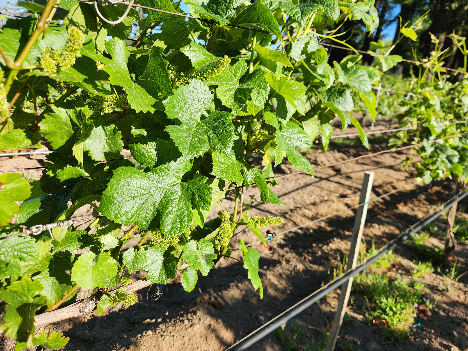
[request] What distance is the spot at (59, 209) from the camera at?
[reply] 0.414 m
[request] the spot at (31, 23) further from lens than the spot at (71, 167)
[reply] No
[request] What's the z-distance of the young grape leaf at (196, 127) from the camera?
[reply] 0.390 m
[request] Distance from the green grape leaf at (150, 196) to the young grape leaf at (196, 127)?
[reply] 0.100 m
